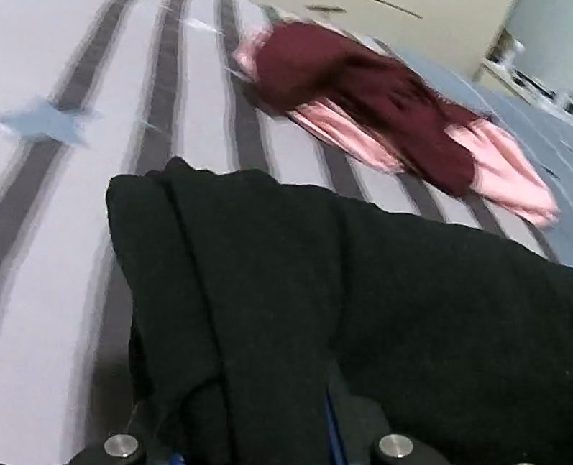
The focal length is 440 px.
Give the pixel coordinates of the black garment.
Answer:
(342, 291)

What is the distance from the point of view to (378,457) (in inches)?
2.73

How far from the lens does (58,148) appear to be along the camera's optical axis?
0.351m

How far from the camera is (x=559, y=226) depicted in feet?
2.038

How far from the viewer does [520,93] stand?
1.485 m

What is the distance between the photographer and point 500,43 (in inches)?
67.53

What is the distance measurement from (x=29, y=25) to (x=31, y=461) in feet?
2.008

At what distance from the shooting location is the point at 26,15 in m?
0.548

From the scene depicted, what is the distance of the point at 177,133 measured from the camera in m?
0.426

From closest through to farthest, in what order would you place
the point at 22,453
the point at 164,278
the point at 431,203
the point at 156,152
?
1. the point at 164,278
2. the point at 22,453
3. the point at 156,152
4. the point at 431,203

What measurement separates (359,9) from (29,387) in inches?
67.86

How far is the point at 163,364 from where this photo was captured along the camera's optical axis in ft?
0.261

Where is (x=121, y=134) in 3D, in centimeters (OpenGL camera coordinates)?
(-15.7, 9.6, -39.6)

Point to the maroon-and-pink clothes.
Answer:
(384, 110)

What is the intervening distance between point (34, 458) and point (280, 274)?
17.6cm

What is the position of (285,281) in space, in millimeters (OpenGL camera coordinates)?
(0, -11, -99)

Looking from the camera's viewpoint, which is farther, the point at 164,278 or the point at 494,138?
the point at 494,138

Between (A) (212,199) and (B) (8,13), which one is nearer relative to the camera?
(A) (212,199)

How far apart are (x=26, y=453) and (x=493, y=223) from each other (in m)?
0.542
